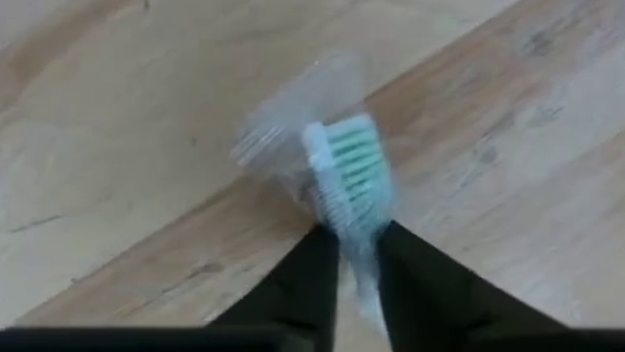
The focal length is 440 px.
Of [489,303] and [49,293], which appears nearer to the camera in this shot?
[489,303]

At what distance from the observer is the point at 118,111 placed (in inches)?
3.36

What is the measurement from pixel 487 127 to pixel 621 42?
0.120 ft

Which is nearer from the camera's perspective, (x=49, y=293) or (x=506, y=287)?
(x=49, y=293)

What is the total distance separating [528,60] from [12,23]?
10.4cm

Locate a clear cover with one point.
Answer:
(341,167)

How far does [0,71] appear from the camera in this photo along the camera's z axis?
3.08 inches

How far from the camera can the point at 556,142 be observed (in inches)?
4.29

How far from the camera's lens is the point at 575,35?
0.319ft

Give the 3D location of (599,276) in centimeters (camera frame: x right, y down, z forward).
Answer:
(8.8, 3.1, 13.4)

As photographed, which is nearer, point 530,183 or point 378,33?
point 378,33

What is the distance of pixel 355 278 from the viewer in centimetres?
11.1

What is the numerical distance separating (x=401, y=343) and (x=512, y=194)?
0.052 m

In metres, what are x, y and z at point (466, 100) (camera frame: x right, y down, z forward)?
(0.035, -0.017, 0.099)

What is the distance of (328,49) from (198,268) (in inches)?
2.32

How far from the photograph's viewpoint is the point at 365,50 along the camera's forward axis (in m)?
0.089

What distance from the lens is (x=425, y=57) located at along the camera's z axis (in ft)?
0.304

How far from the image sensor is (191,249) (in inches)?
4.02
